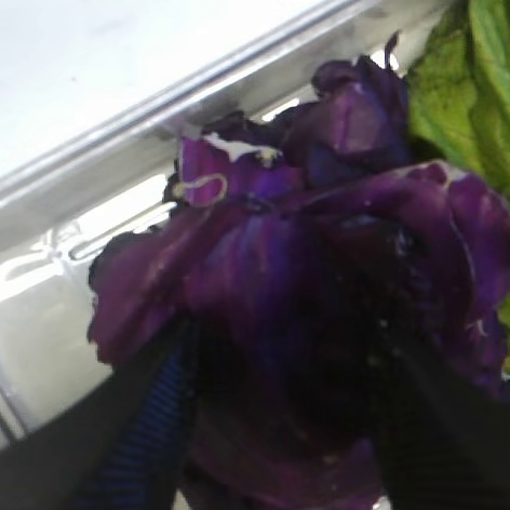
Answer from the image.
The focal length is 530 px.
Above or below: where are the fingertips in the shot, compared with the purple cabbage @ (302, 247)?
below

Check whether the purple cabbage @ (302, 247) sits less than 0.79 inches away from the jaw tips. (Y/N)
N

